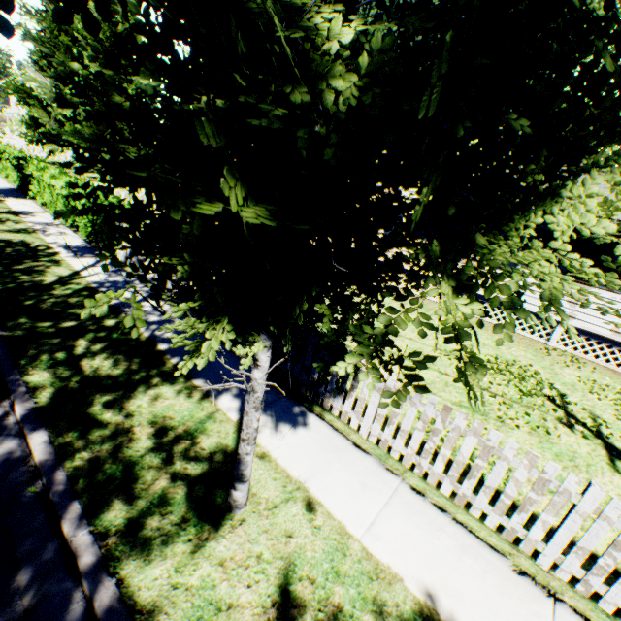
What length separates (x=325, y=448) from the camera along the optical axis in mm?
4504

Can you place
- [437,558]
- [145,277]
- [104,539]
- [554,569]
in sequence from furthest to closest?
[554,569] → [437,558] → [104,539] → [145,277]

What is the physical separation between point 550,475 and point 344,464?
2365mm

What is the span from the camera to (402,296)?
5.42 feet

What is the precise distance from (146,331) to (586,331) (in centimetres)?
1379

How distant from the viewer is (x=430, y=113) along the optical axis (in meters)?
0.94

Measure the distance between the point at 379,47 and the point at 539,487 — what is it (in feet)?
14.6

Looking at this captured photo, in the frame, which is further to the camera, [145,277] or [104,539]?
[104,539]

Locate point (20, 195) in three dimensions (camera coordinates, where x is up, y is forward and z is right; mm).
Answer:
(5954, 16078, -14998)

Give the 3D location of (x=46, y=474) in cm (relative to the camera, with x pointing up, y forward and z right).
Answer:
(-176, 333, -283)

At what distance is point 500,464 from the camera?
3.73 metres

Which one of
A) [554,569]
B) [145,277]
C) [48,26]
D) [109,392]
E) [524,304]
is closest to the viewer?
[145,277]

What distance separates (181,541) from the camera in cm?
301

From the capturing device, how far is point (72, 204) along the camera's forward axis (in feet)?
38.3

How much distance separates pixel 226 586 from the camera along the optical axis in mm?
2762

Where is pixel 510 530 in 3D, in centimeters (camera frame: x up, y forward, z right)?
(-266, 376, 243)

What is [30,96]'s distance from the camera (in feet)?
101

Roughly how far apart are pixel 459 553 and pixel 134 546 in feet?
11.2

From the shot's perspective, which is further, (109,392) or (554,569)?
(109,392)

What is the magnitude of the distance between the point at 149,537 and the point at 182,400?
201 centimetres

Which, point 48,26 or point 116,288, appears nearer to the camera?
point 116,288

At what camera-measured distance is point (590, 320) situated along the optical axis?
35.1 feet

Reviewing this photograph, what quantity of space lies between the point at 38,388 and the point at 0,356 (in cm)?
114
